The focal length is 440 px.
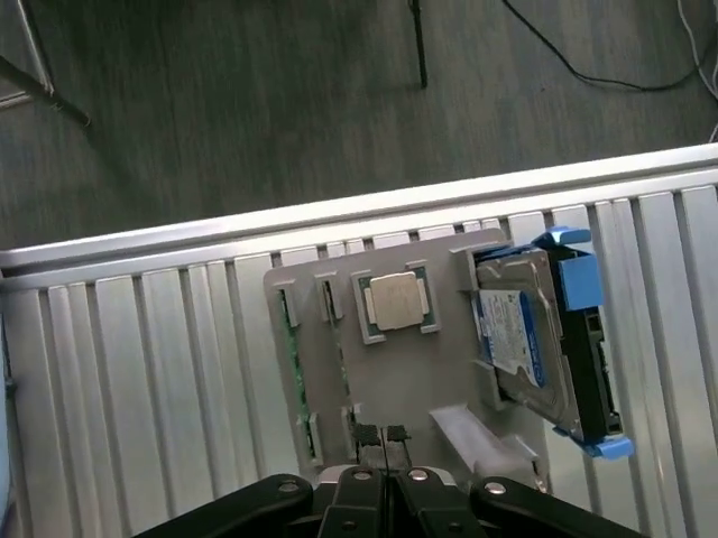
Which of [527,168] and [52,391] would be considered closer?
[52,391]

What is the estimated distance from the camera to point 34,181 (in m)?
1.194

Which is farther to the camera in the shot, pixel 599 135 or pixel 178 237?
pixel 599 135

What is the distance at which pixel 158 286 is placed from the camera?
0.374 m

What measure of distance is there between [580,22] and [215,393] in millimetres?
1473

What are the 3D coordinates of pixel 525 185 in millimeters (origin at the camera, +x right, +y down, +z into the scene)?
(147, -78, 386)

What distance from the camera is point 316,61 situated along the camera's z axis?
4.073 feet

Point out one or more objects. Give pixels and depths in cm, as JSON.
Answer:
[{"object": "green stick", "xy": [298, 382], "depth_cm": 35.3}]

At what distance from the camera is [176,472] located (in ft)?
1.208

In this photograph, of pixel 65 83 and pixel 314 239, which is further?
pixel 65 83

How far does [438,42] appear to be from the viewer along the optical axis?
1.263m

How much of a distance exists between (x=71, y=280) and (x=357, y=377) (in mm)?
255

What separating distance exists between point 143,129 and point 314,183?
1.630 ft

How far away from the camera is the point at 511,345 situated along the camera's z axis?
0.977 feet

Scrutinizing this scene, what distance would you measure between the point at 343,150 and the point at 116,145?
24.69 inches

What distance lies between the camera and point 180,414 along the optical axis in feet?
1.215

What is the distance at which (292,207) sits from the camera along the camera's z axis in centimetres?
38.2

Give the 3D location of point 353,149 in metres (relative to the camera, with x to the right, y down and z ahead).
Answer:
(-0.012, -0.348, 1.233)
